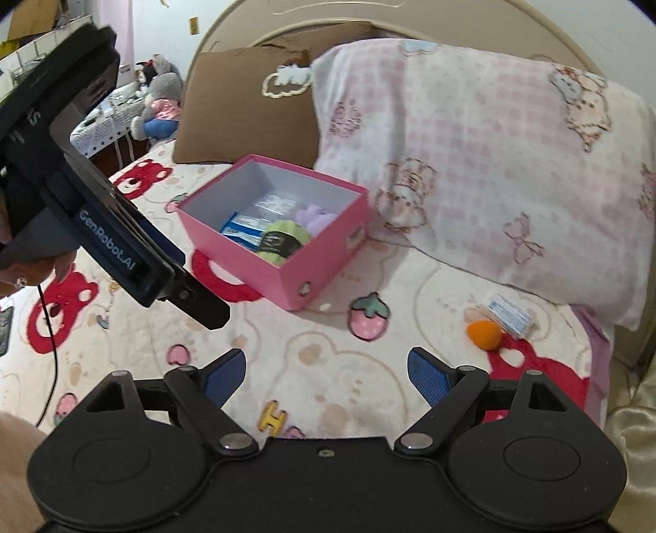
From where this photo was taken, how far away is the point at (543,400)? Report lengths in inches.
2.8in
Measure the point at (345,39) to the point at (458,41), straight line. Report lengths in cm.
22.8cm
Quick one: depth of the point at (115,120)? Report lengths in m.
1.062m
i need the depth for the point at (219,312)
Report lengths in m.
0.169m
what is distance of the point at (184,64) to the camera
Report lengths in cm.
104.2cm
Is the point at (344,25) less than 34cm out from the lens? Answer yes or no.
no
